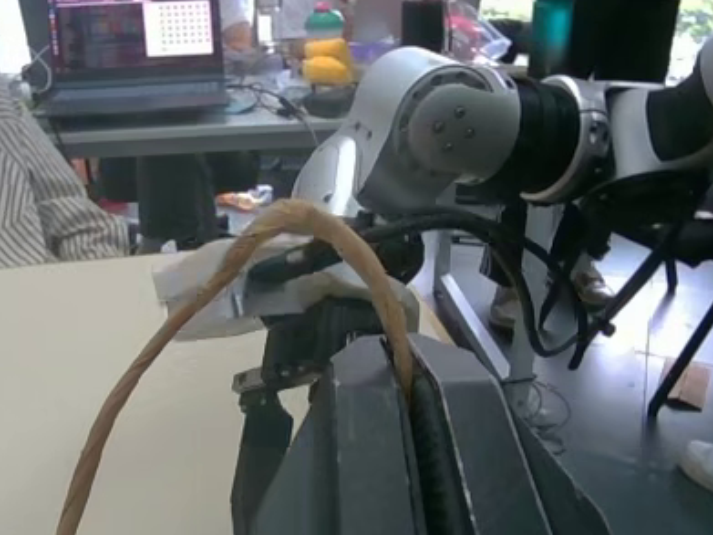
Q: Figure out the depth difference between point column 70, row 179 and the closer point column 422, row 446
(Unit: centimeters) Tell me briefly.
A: Around 95 centimeters, I think.
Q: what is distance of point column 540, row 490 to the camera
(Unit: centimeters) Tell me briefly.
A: Maybe 7 centimeters.
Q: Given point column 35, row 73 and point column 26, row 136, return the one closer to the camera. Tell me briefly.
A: Point column 26, row 136, I think.
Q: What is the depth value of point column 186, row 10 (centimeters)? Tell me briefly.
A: I'd estimate 130 centimeters.
